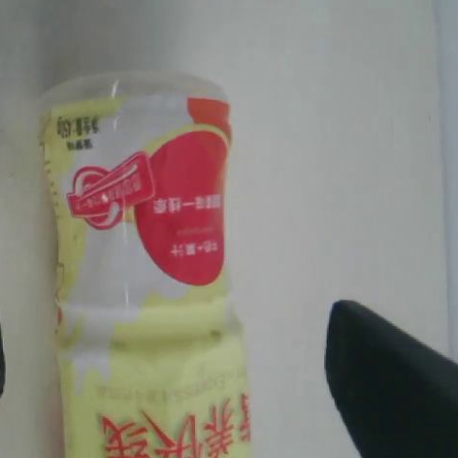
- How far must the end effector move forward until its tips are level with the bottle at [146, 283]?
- Approx. 19 millimetres.
